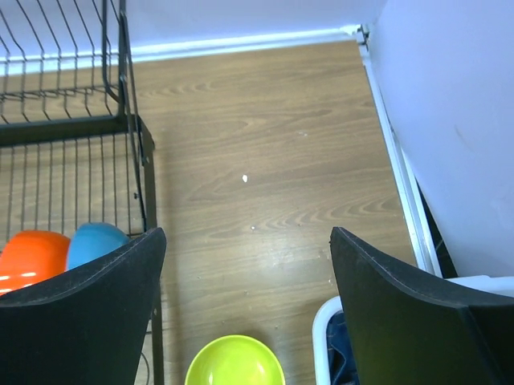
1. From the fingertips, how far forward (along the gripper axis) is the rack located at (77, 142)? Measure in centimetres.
About 28.7 centimetres, forward only.
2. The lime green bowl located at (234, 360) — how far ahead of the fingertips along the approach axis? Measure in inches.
That'd be 0.5 inches.
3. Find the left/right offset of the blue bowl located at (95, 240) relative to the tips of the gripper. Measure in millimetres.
168 millimetres left or so.
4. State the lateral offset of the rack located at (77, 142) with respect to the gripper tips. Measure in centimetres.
Estimate: 26.7 centimetres left.
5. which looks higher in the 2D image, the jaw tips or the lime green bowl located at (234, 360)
In the 2D image, the jaw tips appear higher than the lime green bowl located at (234, 360).
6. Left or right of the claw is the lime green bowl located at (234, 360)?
Left, judging by the image.
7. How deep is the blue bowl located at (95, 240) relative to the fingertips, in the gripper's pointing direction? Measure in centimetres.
9.7 centimetres.
